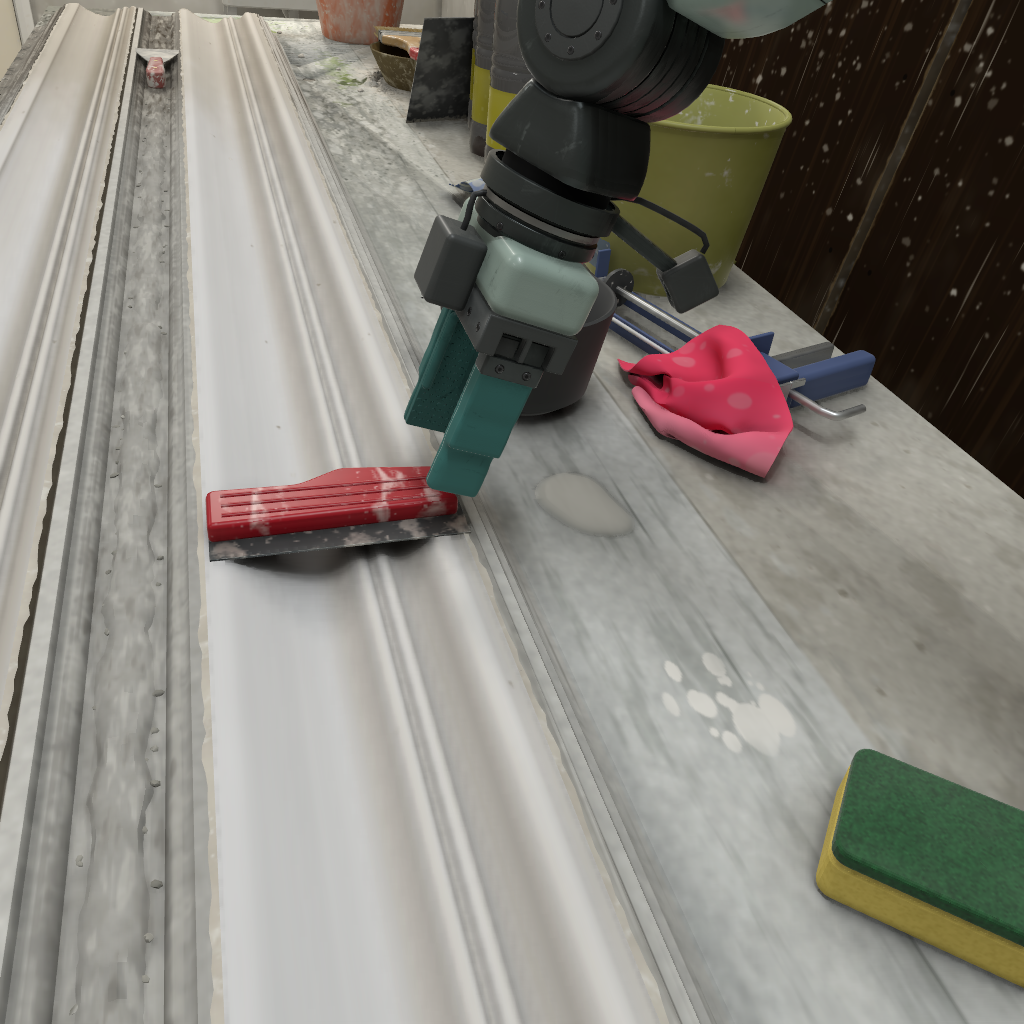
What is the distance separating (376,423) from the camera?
61.3cm

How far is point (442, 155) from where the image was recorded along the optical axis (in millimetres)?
1259

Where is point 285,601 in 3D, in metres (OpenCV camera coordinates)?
(-0.119, 0.047, 0.476)

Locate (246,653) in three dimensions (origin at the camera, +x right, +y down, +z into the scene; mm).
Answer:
(-125, 67, 427)

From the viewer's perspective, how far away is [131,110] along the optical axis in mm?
1170

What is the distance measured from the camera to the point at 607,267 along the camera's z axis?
2.956 feet

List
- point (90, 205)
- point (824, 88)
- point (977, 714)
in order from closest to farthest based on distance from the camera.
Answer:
point (977, 714), point (90, 205), point (824, 88)

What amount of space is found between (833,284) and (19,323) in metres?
1.13

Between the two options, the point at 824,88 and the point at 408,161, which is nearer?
the point at 408,161

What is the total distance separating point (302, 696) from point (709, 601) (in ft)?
0.82

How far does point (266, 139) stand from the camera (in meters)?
1.14

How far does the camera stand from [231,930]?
12.46 inches

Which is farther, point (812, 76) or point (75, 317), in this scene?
point (812, 76)

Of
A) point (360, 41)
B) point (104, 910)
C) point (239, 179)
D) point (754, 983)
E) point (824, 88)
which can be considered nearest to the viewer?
point (104, 910)

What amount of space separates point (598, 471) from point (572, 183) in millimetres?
274

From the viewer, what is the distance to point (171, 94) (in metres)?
1.27

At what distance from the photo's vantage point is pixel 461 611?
459 mm

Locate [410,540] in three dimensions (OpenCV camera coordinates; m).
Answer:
(-0.058, 0.016, 0.518)

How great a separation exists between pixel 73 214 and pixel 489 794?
2.414 feet

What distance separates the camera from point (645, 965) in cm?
32.0

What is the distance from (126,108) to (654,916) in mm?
1186

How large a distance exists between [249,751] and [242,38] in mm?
1651

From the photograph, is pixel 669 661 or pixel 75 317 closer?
pixel 669 661
